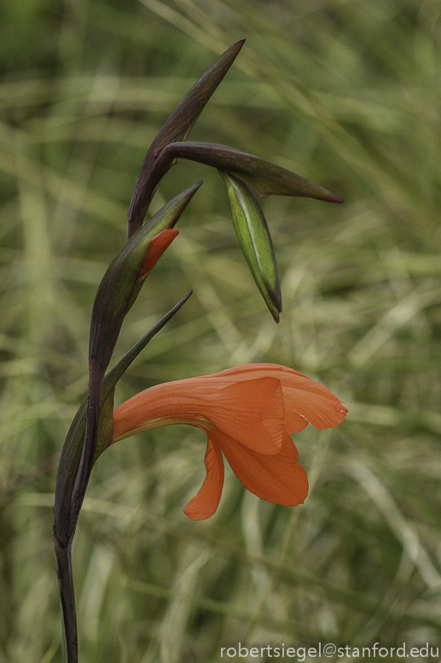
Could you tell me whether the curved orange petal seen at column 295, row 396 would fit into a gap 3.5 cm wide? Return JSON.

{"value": true}

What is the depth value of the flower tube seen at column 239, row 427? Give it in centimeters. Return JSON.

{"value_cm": 26.4}

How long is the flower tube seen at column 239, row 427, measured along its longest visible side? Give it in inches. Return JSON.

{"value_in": 2.6}

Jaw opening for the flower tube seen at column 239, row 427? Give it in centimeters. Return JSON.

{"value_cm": 4.5}

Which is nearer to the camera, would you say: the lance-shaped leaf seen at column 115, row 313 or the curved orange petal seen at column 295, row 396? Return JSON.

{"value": "lance-shaped leaf"}

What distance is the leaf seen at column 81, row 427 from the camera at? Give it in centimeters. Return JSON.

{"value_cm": 25.2}

